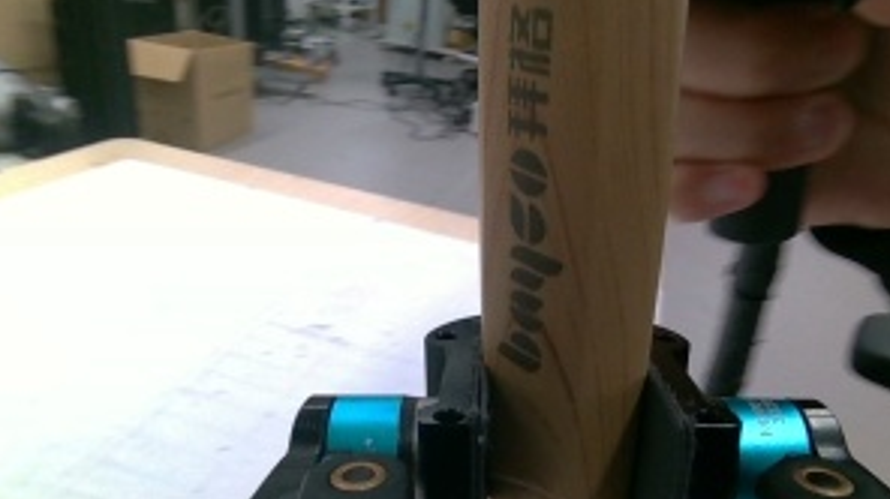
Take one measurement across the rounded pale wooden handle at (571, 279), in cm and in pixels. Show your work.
Actual span ≈ 2.2 cm
Edges: (486, 274), (657, 284)
Span in pixels = √((657 - 486)² + (284 - 274)²) = 171 px
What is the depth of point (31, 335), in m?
0.361
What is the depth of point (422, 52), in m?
3.865
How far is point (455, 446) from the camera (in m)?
0.078
